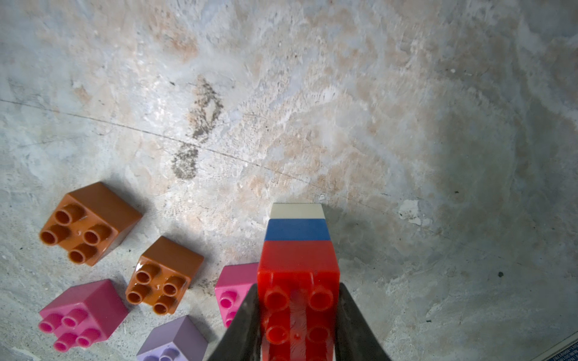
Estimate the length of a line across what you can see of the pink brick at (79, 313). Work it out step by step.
Physical span ≈ 4.0 cm
Edges: (66, 290), (96, 342)
Span in pixels = √((96 - 66)² + (342 - 290)²) = 60 px
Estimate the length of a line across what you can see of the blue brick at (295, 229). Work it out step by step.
Physical span ≈ 3.1 cm
Edges: (267, 229), (327, 229)
Span in pixels = 327 - 267 = 60 px
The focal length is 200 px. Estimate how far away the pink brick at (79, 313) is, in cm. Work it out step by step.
Distance = focal length · physical span / span in pixels = 200 · 4.0 / 60 = 13.3 cm
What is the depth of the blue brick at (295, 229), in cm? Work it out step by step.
Distance = focal length · physical span / span in pixels = 200 · 3.1 / 60 = 10.3 cm
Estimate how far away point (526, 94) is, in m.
0.11
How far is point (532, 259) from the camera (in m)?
0.14
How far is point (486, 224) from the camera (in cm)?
13.5
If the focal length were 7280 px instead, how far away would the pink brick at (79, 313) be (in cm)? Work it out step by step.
Distance = focal length · physical span / span in pixels = 7280 · 4.0 / 60 = 485.3 cm
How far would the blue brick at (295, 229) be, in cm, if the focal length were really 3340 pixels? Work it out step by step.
Distance = focal length · physical span / span in pixels = 3340 · 3.1 / 60 = 172.6 cm
